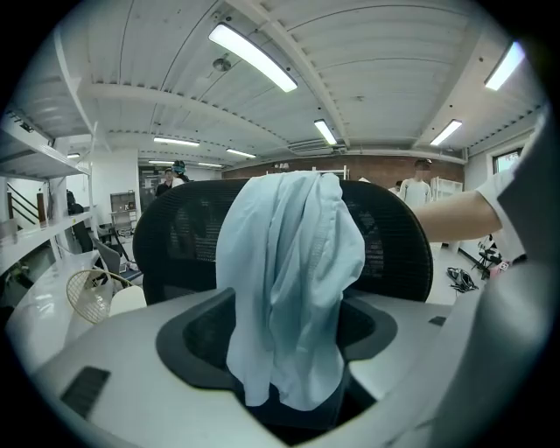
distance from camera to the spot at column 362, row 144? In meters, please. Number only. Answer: 3.393
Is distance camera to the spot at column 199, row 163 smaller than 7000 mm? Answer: Yes.
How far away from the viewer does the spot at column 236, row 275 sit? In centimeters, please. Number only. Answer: 12.5
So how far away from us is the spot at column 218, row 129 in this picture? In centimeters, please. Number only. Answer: 302.8
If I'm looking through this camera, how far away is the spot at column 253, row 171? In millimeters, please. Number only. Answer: 4811
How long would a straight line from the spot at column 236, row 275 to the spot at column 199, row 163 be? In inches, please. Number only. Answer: 235.5
